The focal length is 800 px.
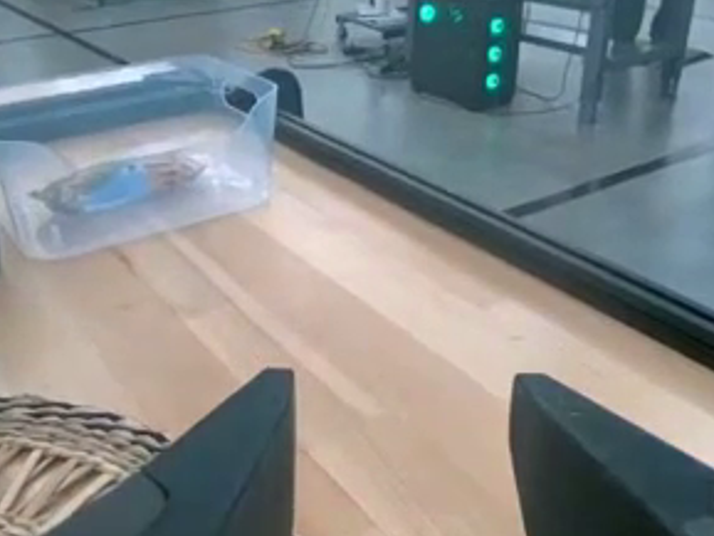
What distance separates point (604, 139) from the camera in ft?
10.40

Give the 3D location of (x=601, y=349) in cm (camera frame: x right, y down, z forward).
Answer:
(12.3, 4.1, 40.5)

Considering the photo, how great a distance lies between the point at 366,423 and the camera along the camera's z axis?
348 mm

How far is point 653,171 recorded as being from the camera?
289.1 cm

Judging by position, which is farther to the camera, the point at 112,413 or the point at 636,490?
the point at 112,413

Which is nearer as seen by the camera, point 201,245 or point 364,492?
point 364,492

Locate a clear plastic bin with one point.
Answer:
(134, 146)

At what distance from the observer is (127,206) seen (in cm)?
50.5

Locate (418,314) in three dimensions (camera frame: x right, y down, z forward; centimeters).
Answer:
(3.3, 2.5, 43.4)

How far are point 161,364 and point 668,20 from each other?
12.308 ft

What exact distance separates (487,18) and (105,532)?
3.54 meters

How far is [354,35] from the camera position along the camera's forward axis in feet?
14.53

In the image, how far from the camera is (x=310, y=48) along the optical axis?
14.346 feet

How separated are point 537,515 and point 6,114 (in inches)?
26.31

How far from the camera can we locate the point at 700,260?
2.29 meters

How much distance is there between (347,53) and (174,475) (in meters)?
4.41

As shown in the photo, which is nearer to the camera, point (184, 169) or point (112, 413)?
point (112, 413)

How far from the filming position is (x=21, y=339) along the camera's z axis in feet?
1.34
